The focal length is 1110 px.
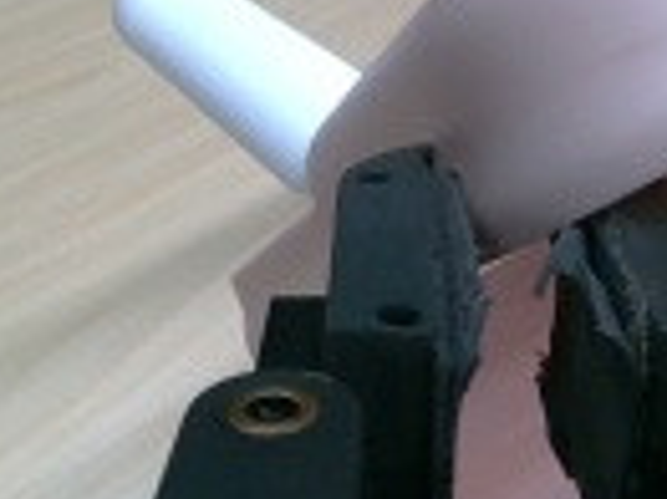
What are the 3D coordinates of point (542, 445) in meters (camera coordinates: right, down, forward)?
(0.065, 0.060, 0.342)

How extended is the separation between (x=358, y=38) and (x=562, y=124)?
15.48 inches

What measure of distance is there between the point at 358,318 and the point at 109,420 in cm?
30.2

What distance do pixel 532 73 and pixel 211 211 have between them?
1.099ft

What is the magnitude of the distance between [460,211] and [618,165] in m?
0.014

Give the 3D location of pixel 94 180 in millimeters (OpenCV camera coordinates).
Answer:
(-91, -27, 431)

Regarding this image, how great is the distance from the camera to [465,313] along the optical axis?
0.285 feet

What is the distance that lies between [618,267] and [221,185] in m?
0.349

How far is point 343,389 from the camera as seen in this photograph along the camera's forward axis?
0.238 feet

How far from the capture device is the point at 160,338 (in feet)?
1.264

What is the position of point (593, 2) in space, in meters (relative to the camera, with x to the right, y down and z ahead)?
(0.021, -0.020, 0.086)

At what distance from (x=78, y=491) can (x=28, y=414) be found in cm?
3.4

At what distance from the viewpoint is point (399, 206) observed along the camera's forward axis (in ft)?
0.306

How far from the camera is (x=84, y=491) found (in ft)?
1.155

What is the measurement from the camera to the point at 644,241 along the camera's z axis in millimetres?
87

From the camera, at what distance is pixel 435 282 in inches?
3.26

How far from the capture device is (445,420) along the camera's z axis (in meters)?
0.079

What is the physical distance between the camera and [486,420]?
1.036 feet
